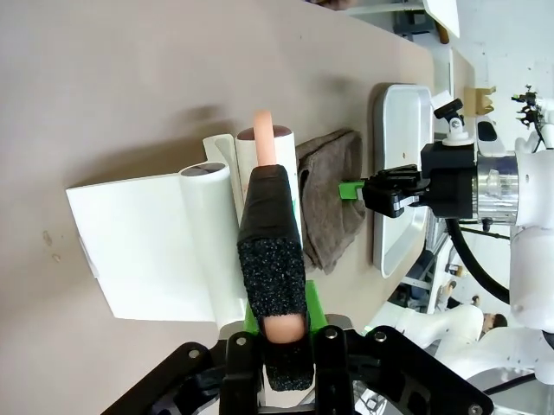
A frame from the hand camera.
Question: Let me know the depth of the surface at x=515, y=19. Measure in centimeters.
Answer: 218.8 cm.

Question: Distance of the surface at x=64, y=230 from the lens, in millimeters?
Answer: 166 mm.

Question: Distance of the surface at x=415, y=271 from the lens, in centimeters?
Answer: 219.0 cm.

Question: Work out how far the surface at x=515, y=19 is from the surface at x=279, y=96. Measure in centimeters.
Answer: 383.3 cm.

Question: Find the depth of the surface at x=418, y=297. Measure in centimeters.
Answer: 230.8 cm.

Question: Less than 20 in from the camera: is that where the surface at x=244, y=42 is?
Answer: Yes.

